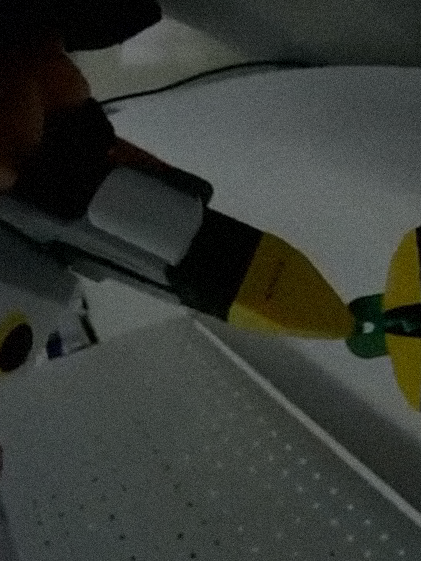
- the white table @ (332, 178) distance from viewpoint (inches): 10.2
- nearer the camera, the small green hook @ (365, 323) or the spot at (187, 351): small green hook @ (365, 323)
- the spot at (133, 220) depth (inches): 3.6
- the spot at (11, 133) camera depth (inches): 3.9
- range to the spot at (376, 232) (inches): 9.3
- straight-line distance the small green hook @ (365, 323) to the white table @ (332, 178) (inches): 7.4
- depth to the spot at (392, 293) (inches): 3.6
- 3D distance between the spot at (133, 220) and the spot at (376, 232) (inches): 8.3
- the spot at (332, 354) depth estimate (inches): 12.2
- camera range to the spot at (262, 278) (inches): 3.9
